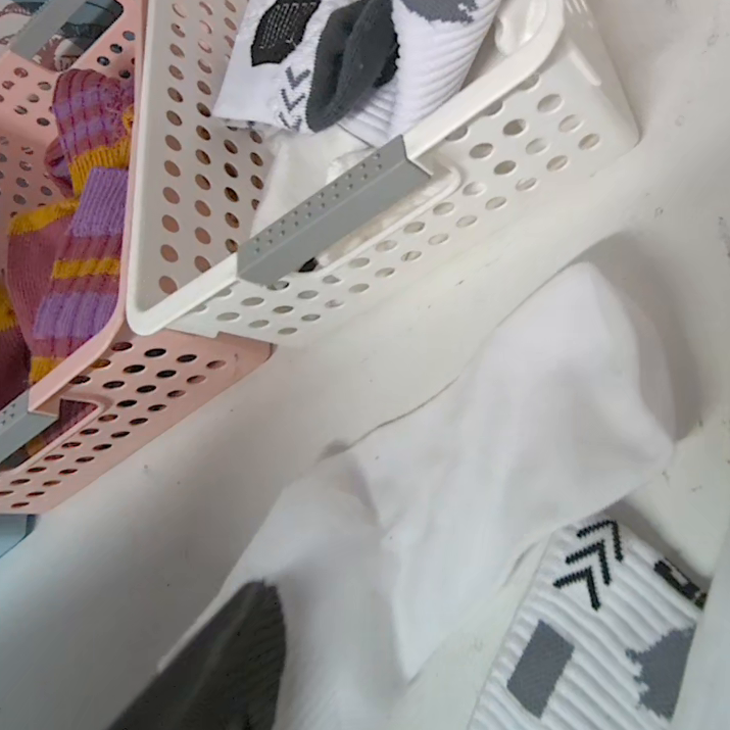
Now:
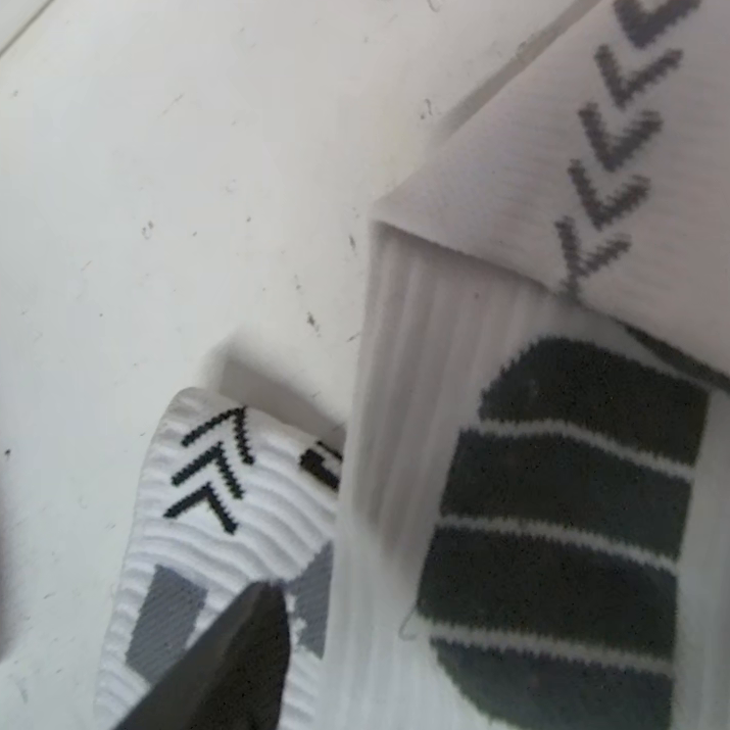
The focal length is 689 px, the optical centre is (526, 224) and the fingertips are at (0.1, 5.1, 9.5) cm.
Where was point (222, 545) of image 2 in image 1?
[587, 617]
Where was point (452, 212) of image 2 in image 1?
out of view
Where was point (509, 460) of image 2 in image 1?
out of view
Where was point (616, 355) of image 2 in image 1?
out of view
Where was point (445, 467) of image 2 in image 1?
out of view
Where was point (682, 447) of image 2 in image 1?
out of view
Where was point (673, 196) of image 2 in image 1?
out of view
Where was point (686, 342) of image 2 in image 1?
out of view
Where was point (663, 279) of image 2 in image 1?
out of view
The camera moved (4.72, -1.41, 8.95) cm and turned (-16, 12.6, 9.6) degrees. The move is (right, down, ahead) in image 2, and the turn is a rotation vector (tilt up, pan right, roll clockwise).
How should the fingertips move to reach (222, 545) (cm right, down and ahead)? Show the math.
Same point in image 1: (587, 617)
Lens distortion: small
Corrected for the turn = (587, 617) rotated by (16, -12.6, -9.6) degrees = (479, 390)
Disparity in x = 479 - 222 = 257 px
Pixels from centre = 479 - 526 = -47 px
Depth = (focal length * move right - pixels from centre * move ahead) / disparity = (689 * 4.72 - (-47) * 8.95) / 257 = (3252.08 - (-420.65)) / 257 = 3672.73 / 257 = 14.3 cm
Right of the camera ≈ -6.3 cm
Down from the camera ≈ 6.2 cm
From the fingertips = (right, down, depth) - fingertips = (-6.3, 6.2, 14.3) - (0.1, 5.1, 9.5) = (-6.4, 1.1, 4.8) cm
Would the fingertips close on that exact spot? no
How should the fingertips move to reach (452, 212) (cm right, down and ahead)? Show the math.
Same point in image 1: out of view, so can't triangulate
Estimated depth ≈ 11.3 cm
Right of the camera = (x - centre x) * depth / focal length = (452 - 526) * 11.3 / 689 = -1.2 cm
Down from the camera = (y - centre y) * depth / focal length = (212 - 224) * 11.3 / 689 = -0.2 cm
From the fingertips = (right, down, depth) - fingertips = (-1.2, -0.2, 11.3) - (0.1, 5.1, 9.5) = (-1.3, -5.3, 1.8) cm
Would the fingertips close on that exact spot? no
